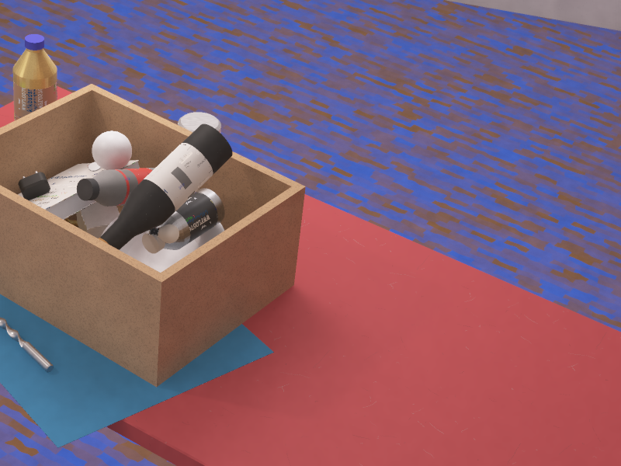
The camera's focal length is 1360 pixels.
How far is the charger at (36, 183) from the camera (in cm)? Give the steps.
Actual size ≈ 3.7 cm
Edges: (21, 190), (46, 180)
Size in pixels = √((46 − 21)² + (190 − 180)²) = 27 px
Distance = focal length × actual size ÷ size in pixels = 1360 × 3.7 ÷ 27 = 186.4 cm
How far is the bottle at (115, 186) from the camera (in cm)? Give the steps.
Actual size ≈ 4.9 cm
Edges: (115, 169), (117, 205)
Size in pixels = √((117 − 115)² + (205 − 169)²) = 36 px
Distance = focal length × actual size ÷ size in pixels = 1360 × 4.9 ÷ 36 = 185.1 cm
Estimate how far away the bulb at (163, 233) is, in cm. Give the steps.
Actual size ≈ 4.0 cm
Edges: (149, 233), (178, 233)
Size in pixels = 178 − 149 = 29 px
Distance = focal length × actual size ÷ size in pixels = 1360 × 4.0 ÷ 29 = 187.6 cm
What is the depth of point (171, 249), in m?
1.86
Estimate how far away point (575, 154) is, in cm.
421.4
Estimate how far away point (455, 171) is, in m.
4.06
